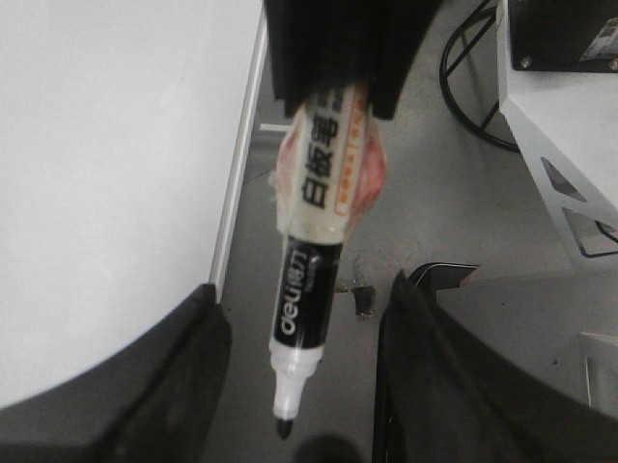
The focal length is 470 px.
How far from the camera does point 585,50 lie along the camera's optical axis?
39.2cm

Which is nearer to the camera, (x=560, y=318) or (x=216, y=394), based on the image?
(x=216, y=394)

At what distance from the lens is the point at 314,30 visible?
0.333ft

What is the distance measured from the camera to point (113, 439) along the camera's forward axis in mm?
62

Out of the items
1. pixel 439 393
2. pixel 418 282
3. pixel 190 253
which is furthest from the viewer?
pixel 418 282

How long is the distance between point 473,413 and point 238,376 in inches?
41.72

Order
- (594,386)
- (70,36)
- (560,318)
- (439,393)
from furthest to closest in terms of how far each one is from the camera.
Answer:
(560,318), (594,386), (70,36), (439,393)

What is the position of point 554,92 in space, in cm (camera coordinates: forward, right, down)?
(42.6, 21.8, -10.5)

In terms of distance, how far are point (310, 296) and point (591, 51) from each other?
0.390 metres

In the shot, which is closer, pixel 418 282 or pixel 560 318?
pixel 560 318

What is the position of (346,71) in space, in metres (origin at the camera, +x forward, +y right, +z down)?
(0.105, 0.008, -0.031)

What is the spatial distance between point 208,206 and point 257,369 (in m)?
0.722

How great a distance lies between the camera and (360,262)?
1.168m

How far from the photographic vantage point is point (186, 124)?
1.412ft

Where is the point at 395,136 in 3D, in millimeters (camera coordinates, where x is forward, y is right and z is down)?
(1314, 237, -204)

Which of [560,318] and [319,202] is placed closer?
[319,202]

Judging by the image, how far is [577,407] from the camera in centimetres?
6.9

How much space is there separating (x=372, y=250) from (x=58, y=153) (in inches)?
36.32

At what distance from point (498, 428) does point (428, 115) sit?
52.55 inches

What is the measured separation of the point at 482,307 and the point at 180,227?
1.657ft

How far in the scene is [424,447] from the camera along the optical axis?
0.095 metres

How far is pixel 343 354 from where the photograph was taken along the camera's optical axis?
1.077m

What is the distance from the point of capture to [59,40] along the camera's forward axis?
1.111 ft
